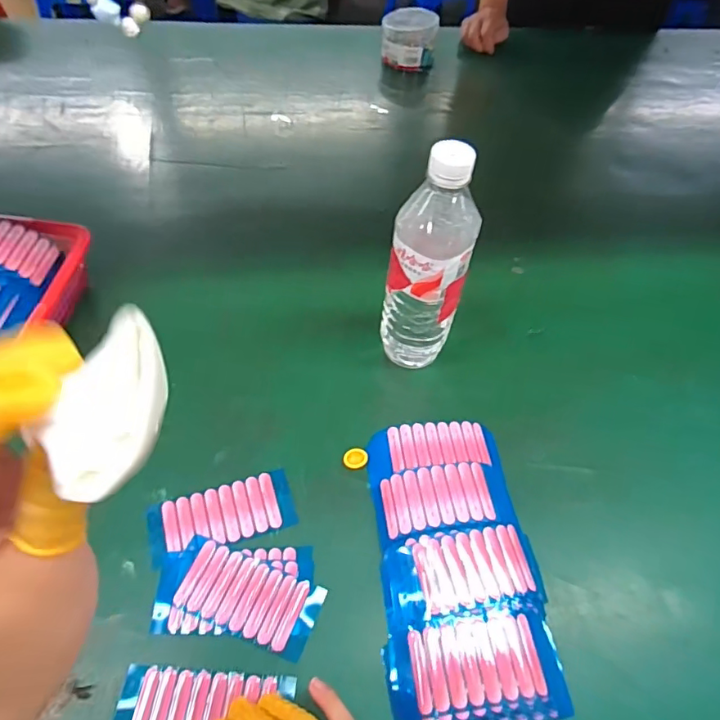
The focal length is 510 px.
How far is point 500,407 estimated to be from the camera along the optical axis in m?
0.515

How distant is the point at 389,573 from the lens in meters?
0.396

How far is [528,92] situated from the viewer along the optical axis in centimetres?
115.0

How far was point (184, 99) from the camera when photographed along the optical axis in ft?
2.715

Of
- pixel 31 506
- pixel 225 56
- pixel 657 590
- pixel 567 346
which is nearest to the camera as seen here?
pixel 31 506

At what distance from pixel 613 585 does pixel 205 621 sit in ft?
1.077

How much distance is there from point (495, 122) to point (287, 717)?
120.3 cm

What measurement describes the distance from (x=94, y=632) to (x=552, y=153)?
1279 millimetres

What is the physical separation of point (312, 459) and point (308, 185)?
0.409 meters

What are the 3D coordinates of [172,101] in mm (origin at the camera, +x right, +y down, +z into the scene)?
(-298, -409, 834)

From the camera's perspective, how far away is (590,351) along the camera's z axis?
1.863 feet

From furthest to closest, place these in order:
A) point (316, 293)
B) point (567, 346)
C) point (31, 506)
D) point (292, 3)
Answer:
point (292, 3)
point (316, 293)
point (567, 346)
point (31, 506)

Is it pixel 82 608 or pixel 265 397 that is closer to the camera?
pixel 82 608

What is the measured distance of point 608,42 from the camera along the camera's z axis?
1129mm

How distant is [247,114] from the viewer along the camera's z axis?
0.831 meters

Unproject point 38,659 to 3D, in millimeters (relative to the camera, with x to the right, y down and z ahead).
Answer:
(-115, 108, 181)

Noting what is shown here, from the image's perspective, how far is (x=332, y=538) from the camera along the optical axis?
42.6 centimetres

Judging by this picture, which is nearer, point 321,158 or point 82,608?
point 82,608

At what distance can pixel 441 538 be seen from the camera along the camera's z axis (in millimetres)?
392

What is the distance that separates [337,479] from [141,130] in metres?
0.614

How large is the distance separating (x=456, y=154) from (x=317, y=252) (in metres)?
0.311

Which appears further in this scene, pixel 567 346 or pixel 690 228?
pixel 690 228

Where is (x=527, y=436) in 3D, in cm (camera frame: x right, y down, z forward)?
(16.7, 7.7, 50.4)
